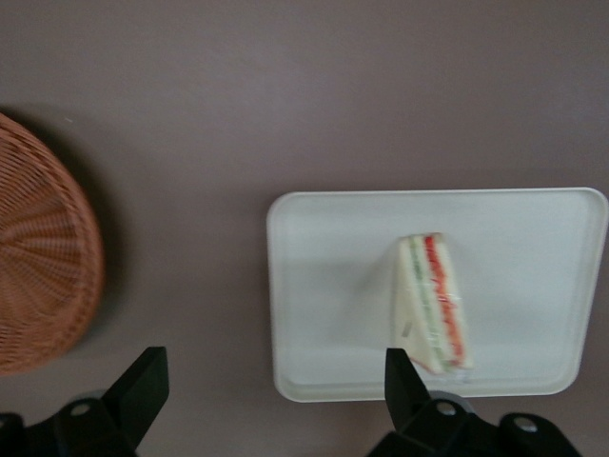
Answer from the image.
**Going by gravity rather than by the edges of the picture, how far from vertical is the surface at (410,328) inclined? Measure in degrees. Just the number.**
6

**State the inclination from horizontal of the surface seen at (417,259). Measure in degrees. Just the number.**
52

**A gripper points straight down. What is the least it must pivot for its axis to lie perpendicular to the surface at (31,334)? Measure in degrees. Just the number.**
55

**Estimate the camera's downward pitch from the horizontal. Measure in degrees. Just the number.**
76

